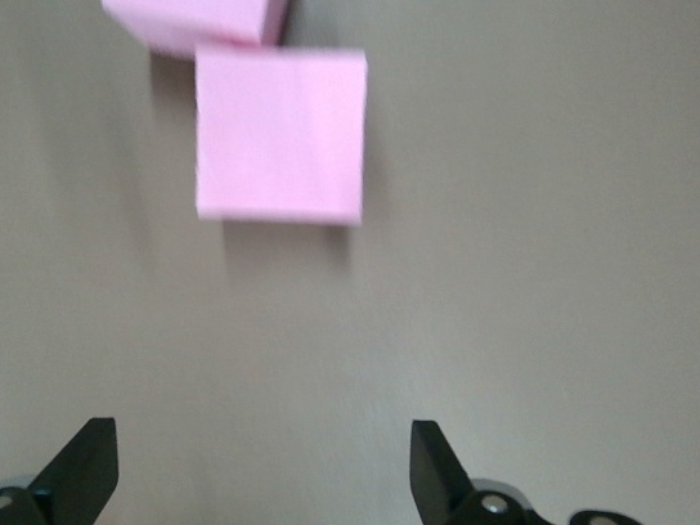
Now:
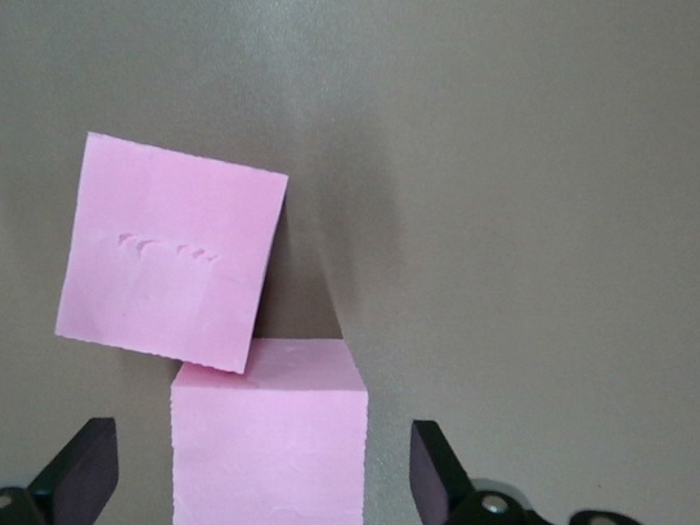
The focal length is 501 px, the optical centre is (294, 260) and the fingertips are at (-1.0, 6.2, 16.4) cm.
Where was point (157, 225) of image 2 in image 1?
out of view
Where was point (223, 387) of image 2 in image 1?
[242, 58]
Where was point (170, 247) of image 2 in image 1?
out of view
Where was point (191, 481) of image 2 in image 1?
[213, 141]
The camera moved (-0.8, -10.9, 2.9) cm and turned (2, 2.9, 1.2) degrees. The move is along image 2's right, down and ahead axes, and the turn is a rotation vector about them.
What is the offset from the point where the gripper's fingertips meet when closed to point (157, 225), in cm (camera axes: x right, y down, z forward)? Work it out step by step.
Match in image 1: out of view, so can't triangulate
Depth by eye ≈ 14.9 cm
Right of the camera = (x - centre x) * depth / focal length = (157 - 294) * 14.9 / 501 = -4.1 cm
Down from the camera = (y - centre y) * depth / focal length = (225 - 260) * 14.9 / 501 = -1.0 cm
From the fingertips = (right, down, depth) - fingertips = (-4.1, -1.0, 14.9) - (-1.0, 6.2, 16.4) = (-3.1, -7.2, -1.5) cm
Between the fingers? no
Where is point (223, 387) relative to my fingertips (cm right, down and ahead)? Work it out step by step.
Match in image 1: (242, 58)
Lens distortion: small
Corrected for the turn = (242, 58) rotated by (-2, -2.9, -1.2) degrees = (213, 78)
Disparity in y = 78 - 387 = -309 px
Pixels from centre = 78 - 260 = -182 px
Depth = (focal length * move down - pixels from centre * move ahead) / disparity = (501 * (-10.9) - (-182) * 2.9) / (-309) = (-5460.9 - (-527.8)) / (-309) = -4933.1 / (-309) = 16.0 cm
Right of the camera = (x - centre x) * depth / focal length = (223 - 294) * 16.0 / 501 = -2.3 cm
Down from the camera = (y - centre y) * depth / focal length = (387 - 260) * 16.0 / 501 = 4.1 cm
From the fingertips = (right, down, depth) - fingertips = (-2.3, 4.1, 16.0) - (-1.0, 6.2, 16.4) = (-1.3, -2.1, -0.4) cm
Between the fingers? no
